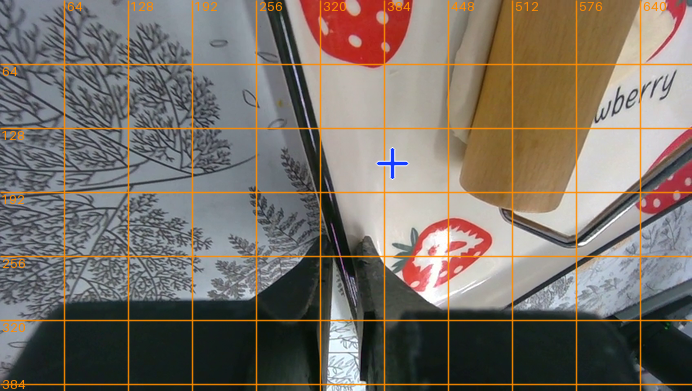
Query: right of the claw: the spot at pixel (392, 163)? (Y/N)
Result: Y
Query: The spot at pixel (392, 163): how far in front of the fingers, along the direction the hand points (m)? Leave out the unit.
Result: 0.024
